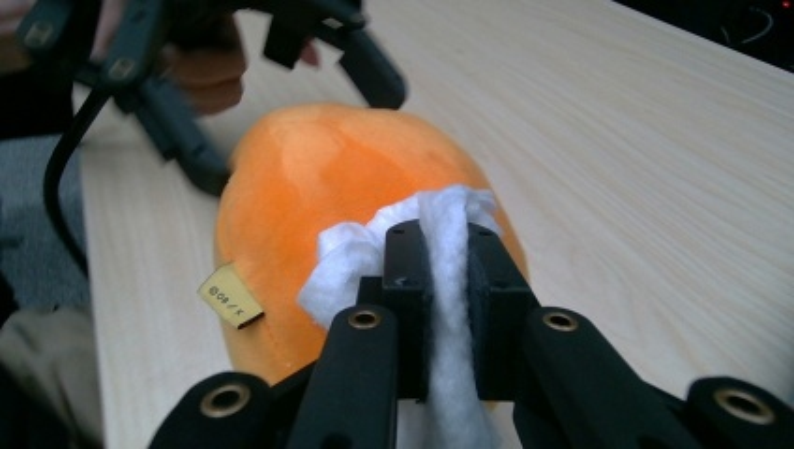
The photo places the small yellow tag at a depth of 113 millimeters.
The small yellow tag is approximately 11 millimeters in width.
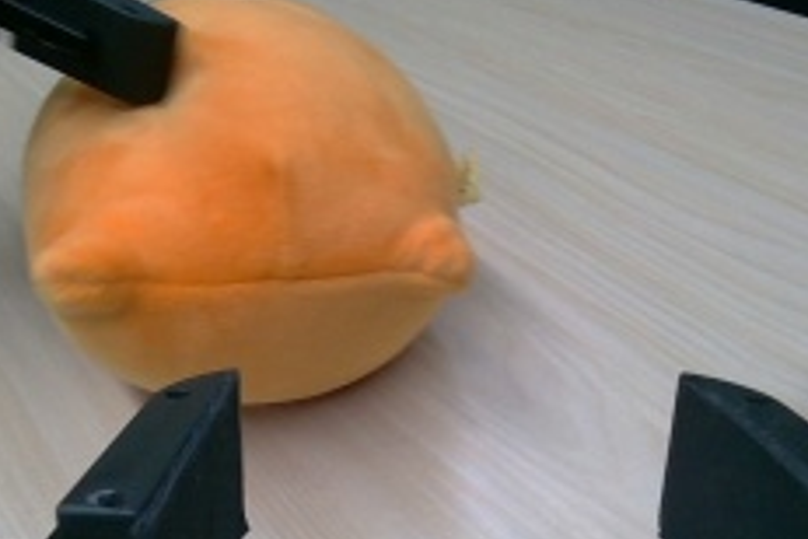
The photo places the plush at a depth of 186 millimeters.
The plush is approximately 115 millimeters in width.
